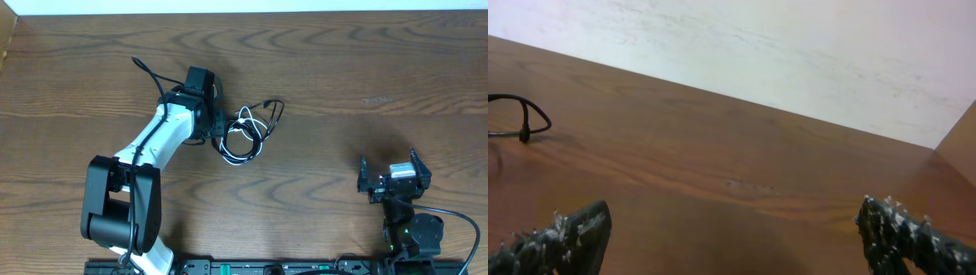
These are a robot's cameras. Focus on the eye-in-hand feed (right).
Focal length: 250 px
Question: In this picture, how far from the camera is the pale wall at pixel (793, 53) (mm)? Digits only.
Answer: 534

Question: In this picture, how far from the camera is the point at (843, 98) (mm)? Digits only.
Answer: 576

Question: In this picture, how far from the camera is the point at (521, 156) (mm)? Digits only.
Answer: 305

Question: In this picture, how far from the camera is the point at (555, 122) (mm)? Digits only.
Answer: 372

